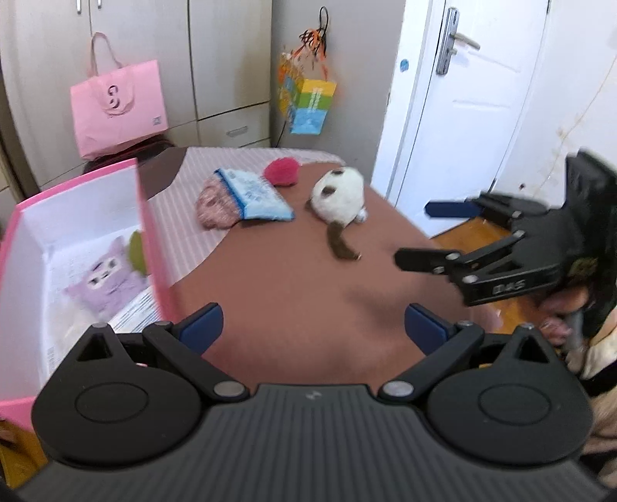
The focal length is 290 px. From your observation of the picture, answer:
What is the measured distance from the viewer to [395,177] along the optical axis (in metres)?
0.907

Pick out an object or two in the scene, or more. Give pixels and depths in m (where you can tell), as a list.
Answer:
- white plush [339,197]: 0.389 m
- pink box [148,236]
- lilac plush [104,280]: 0.265 m
- pink bag [120,106]: 0.689 m
- red ball [281,173]: 0.460 m
- tabletop [293,293]: 0.333 m

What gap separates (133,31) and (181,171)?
25.93 inches

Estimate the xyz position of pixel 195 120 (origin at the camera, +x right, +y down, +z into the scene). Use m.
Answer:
(-0.465, -0.471, 1.020)

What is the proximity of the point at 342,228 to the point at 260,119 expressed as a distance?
1014 mm

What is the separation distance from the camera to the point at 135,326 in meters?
0.240

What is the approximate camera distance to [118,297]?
10.25 inches

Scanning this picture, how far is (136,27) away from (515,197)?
1.096 metres

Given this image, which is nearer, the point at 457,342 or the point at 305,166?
the point at 457,342

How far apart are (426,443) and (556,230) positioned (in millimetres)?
213

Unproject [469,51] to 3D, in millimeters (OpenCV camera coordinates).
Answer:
(501, -593, 675)

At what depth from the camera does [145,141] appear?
2.724ft

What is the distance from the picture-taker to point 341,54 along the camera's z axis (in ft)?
2.454

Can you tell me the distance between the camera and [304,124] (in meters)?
0.873

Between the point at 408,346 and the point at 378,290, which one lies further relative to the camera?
the point at 378,290

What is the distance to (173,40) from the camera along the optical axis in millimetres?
749

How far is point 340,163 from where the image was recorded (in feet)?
1.852

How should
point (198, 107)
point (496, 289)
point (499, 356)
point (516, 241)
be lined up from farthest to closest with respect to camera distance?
1. point (198, 107)
2. point (516, 241)
3. point (496, 289)
4. point (499, 356)
